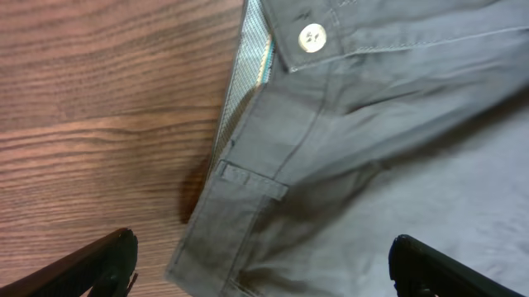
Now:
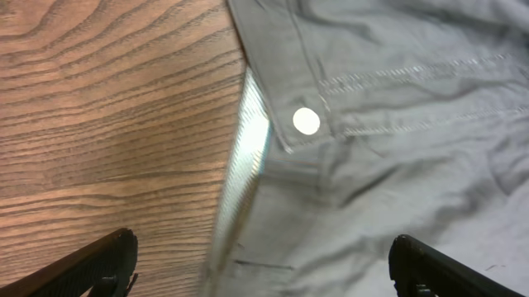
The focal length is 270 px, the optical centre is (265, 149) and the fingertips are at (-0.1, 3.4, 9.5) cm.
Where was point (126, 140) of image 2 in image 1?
[138, 72]
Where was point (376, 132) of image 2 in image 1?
[391, 49]
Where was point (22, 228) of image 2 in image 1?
[40, 159]
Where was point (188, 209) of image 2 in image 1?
[202, 146]
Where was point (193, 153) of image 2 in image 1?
[206, 87]
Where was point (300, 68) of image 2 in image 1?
out of view
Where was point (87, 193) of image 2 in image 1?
[100, 126]
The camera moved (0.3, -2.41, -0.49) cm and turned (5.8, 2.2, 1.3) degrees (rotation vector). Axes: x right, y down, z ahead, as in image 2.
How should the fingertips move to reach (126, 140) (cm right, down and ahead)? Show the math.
Match in image 1: (138, 72)
Lens distortion: small
With the camera's turn undone = (138, 72) rotated by (-5.8, -2.2, -1.3) degrees = (127, 103)
Shift in y = 103 − 140 = -37 px
Pixels from centre = 103 − 149 = -46 px
Depth = (focal length × move down − pixels from centre × move ahead) / shift = (270 × (-2.41) − (-46) × (-0.49)) / (-37) = (-650.7 − 22.54) / (-37) = -673.24 / (-37) = 18.2 cm
Right of the camera = (x − centre x) × depth / focal length = (126 − 265) × 18.2 / 270 = -9.4 cm
Down from the camera = (y − centre y) × depth / focal length = (140 − 149) × 18.2 / 270 = -0.6 cm
From the fingertips = (right, down, depth) − fingertips = (-9.4, -0.6, 18.2) − (-0.1, 3.4, 9.5) = (-9.3, -4.0, 8.7) cm
Between the fingers? no
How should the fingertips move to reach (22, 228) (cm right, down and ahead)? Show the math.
Match in image 1: (40, 159)
Lens distortion: small
With the camera's turn undone = (40, 159) rotated by (-5.8, -2.2, -1.3) degrees = (20, 193)
Shift in y = 193 − 228 = -35 px
Pixels from centre = 193 − 149 = 44 px
Depth = (focal length × move down − pixels from centre × move ahead) / shift = (270 × (-2.41) − 44 × (-0.49)) / (-35) = (-650.7 − (-21.56)) / (-35) = -629.14 / (-35) = 18.0 cm
Right of the camera ≈ -16.4 cm
Down from the camera ≈ 5.3 cm
From the fingertips = (right, down, depth) − fingertips = (-16.4, 5.3, 18.0) − (-0.1, 3.4, 9.5) = (-16.3, 1.9, 8.5) cm
Between the fingers? no
